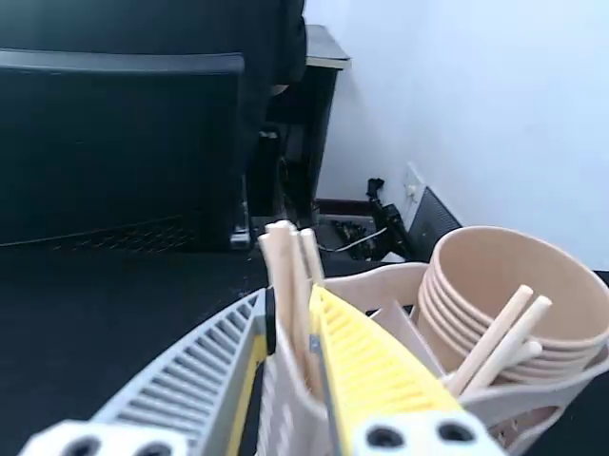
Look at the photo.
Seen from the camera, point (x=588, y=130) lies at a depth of eighty-six centimetres.
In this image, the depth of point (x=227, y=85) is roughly forty-six centimetres.
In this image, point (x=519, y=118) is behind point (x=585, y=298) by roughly eighty-four centimetres.
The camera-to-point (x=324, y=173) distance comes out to two hundred five centimetres.
